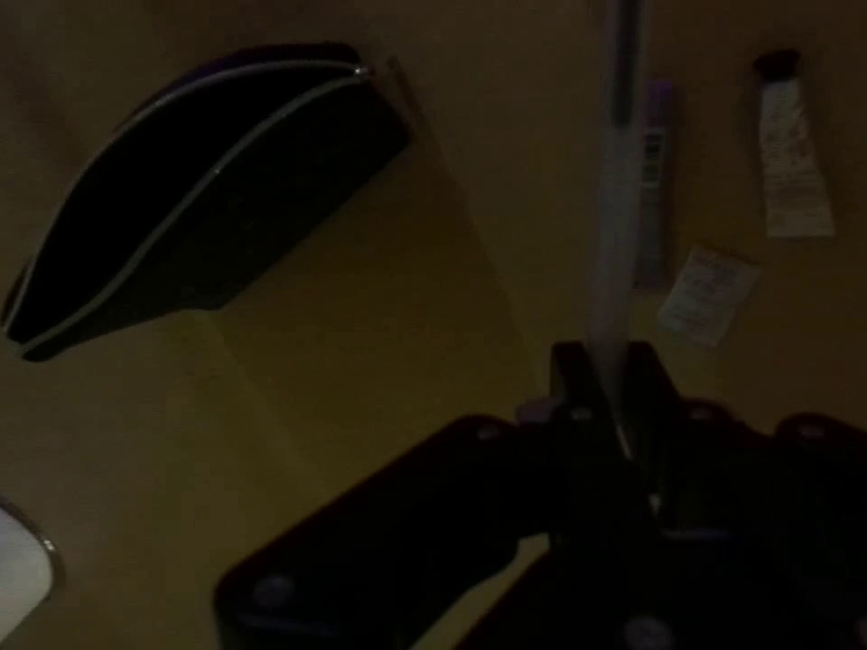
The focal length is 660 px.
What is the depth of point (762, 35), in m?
0.27
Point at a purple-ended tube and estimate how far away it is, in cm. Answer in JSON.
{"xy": [651, 211], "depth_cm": 29.7}
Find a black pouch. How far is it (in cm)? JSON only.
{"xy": [295, 193], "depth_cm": 28.4}
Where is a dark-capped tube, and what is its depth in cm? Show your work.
Position in the image: (797, 171)
Opposite edges: (781, 49), (801, 237)
Apparent size = √((801 − 781)² + (237 − 49)²) = 189 px
Real size ≈ 8.1 cm
Distance = focal length × real size ÷ apparent size = 660 × 8.1 ÷ 189 = 28.3 cm
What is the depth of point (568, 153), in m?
0.31
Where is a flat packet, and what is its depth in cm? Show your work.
Position in the image: (708, 295)
Opposite edges: (685, 339), (730, 253)
Apparent size = √((730 − 685)² + (339 − 253)²) = 97 px
Real size ≈ 4.8 cm
Distance = focal length × real size ÷ apparent size = 660 × 4.8 ÷ 97 = 32.7 cm
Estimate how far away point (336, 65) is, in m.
0.26
